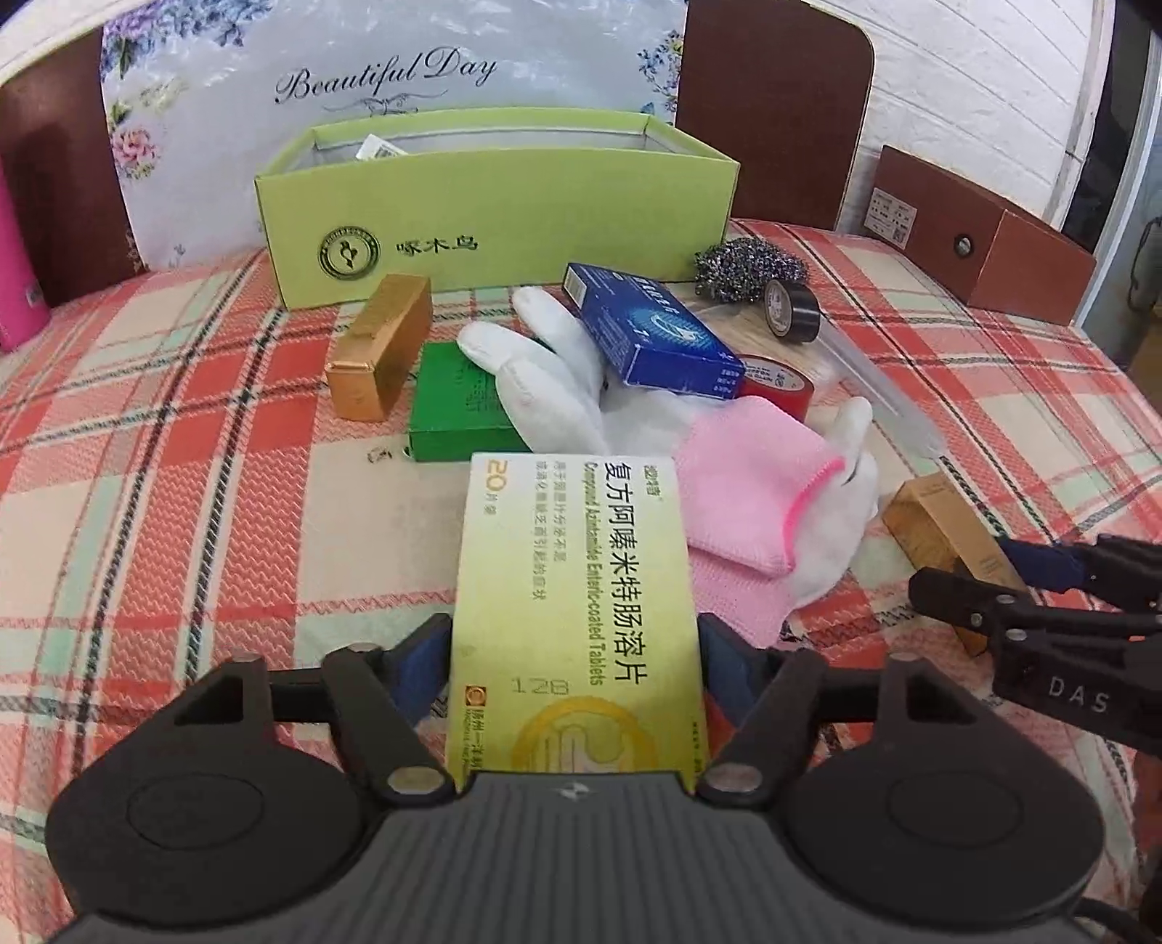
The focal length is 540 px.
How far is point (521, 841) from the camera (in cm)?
5.0
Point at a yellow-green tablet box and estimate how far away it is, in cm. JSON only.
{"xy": [573, 567], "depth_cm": 14.0}
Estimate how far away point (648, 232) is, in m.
0.299
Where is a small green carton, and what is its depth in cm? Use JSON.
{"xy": [449, 407], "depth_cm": 20.9}
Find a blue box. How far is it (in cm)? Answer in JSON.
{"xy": [653, 335], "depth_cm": 21.8}
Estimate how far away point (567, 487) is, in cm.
15.4
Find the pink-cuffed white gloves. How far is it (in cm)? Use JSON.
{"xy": [741, 494], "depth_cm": 19.1}
